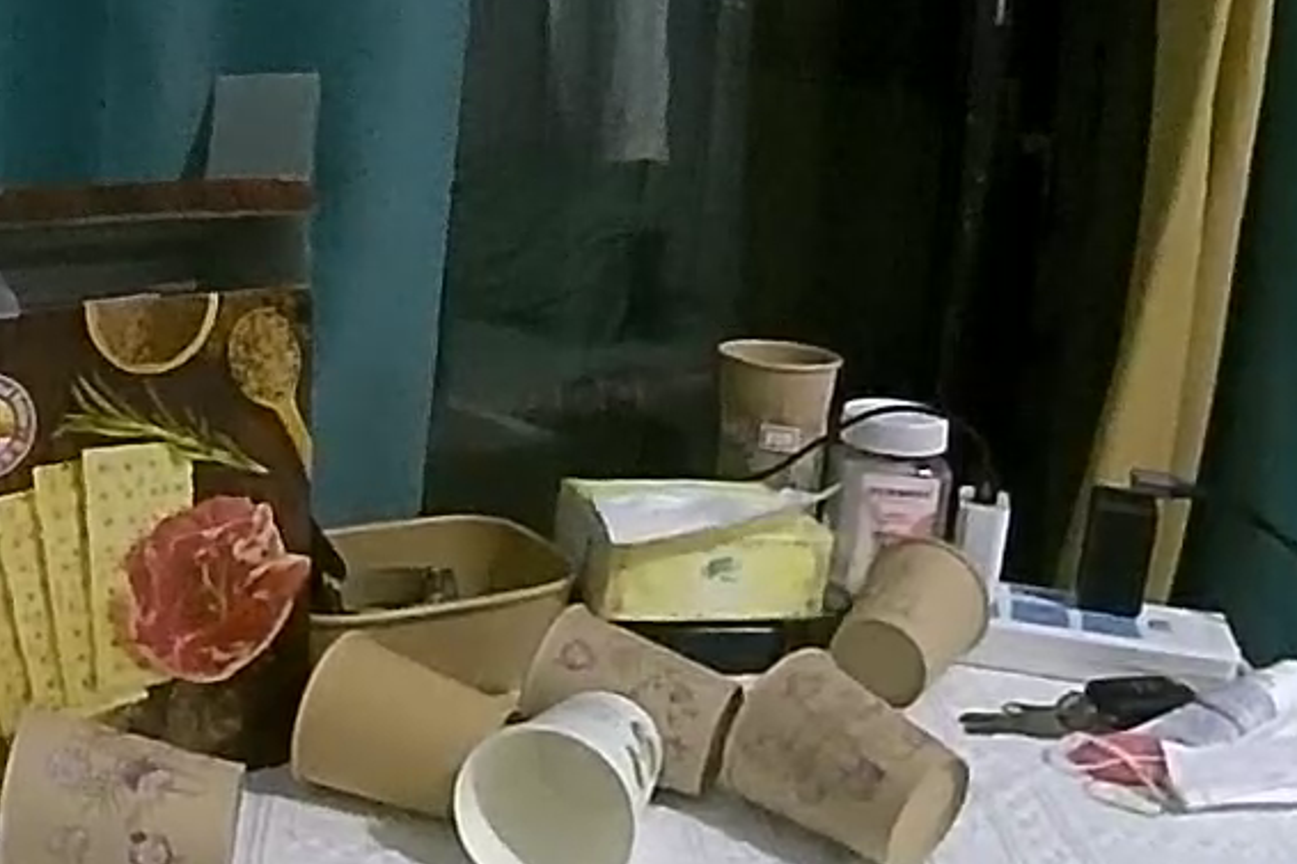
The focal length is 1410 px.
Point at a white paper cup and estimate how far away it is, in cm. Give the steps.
Position in the image: (555, 791)
Edge pixels: (462, 760), (641, 820)
Span in the image = √((641 − 462)² + (820 − 760)²) = 189 px
Real span ≈ 7.2 cm
Depth = focal length × real span / span in the image = 1410 × 7.2 / 189 = 53.7 cm
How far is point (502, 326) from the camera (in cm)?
147.4
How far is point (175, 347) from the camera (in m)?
0.540
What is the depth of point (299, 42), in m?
0.622
